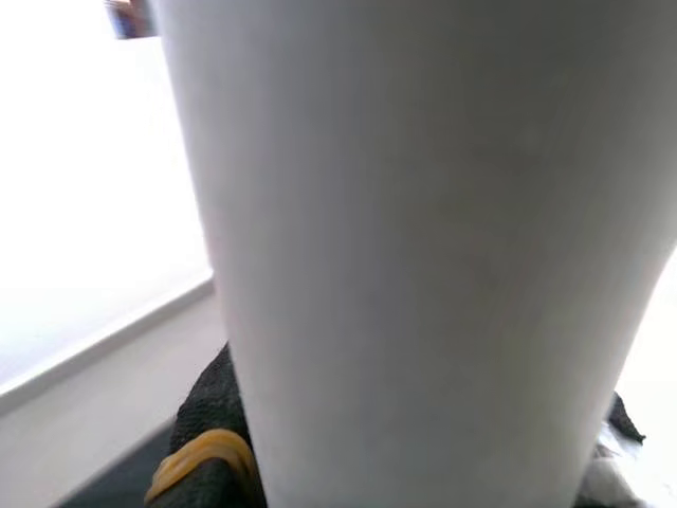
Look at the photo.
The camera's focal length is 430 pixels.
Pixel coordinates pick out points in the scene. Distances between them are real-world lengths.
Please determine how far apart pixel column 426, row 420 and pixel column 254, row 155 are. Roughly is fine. I get 0.04 m.
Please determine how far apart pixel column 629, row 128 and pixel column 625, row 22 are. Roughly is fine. I get 0.01 m.
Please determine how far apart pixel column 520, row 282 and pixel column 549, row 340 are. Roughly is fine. I get 0.01 m.
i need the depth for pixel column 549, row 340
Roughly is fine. The camera is 0.05 m from pixel column 549, row 340.
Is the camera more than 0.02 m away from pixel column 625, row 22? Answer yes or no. Yes
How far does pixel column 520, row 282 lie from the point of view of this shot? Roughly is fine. About 0.05 m.
